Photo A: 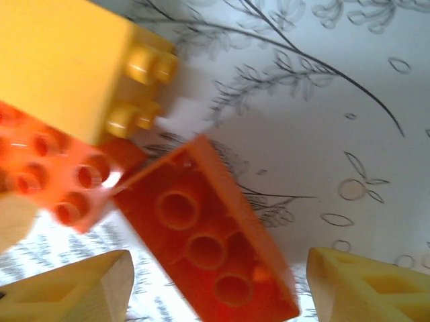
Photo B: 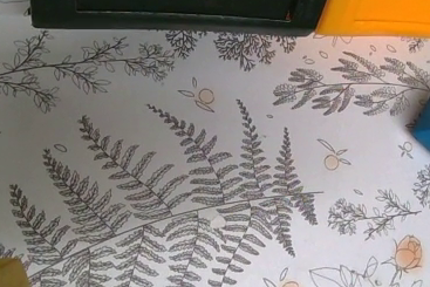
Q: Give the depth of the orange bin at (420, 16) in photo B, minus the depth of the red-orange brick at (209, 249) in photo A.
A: 143 millimetres
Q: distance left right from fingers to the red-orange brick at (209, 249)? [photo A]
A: 4 millimetres to the left
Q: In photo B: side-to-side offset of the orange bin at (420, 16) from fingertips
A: 85 millimetres to the right
